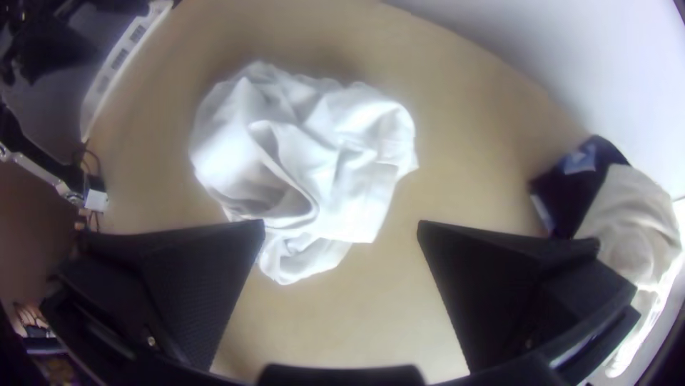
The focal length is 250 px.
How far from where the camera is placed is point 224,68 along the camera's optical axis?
0.378 meters

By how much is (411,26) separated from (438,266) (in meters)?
0.371

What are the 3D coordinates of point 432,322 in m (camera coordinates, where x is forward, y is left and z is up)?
(0.238, -0.108, -0.191)

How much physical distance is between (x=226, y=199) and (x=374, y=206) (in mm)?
154

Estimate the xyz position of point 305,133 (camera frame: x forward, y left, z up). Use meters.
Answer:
(0.238, 0.037, 0.030)

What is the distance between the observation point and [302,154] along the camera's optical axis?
0.766 feet

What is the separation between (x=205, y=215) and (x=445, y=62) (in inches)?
16.42

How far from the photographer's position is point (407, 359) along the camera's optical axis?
0.750 feet

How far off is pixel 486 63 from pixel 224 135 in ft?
1.202

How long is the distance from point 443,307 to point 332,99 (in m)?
0.274

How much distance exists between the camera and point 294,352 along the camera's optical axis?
9.92 inches

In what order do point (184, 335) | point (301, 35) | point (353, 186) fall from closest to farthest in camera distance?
point (184, 335)
point (353, 186)
point (301, 35)

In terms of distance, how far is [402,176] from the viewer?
0.286 m

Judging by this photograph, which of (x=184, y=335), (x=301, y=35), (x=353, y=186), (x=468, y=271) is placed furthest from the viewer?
(x=301, y=35)

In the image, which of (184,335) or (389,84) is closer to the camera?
(184,335)

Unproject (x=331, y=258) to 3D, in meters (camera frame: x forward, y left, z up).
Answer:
(0.264, 0.013, -0.107)

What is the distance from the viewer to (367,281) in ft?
0.866

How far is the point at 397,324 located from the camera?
244mm

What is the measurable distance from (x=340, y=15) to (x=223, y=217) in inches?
14.60

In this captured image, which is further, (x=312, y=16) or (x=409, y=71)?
(x=312, y=16)

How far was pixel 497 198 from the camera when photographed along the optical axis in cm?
26.0

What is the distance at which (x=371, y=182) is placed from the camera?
0.250m

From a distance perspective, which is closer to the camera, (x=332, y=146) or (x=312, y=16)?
(x=332, y=146)
